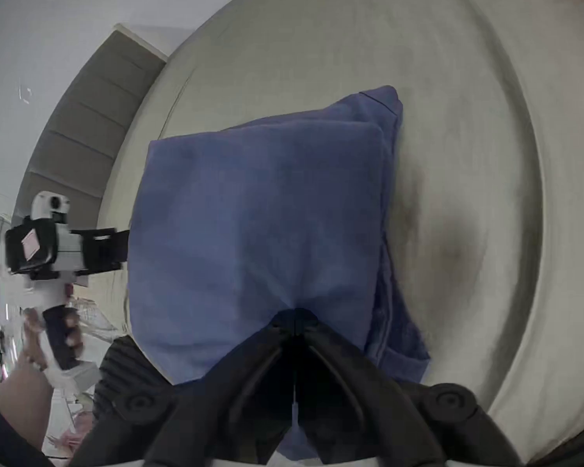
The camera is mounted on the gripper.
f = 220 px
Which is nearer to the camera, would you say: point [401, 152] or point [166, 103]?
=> Point [401, 152].
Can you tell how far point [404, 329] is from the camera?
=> 3.6 inches.
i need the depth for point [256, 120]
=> 7.2 inches.
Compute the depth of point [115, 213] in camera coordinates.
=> 16.0 inches.
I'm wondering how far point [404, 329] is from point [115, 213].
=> 22.3 inches.
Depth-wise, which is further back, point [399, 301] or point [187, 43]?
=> Point [187, 43].
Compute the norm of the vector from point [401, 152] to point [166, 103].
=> 20.0 inches.
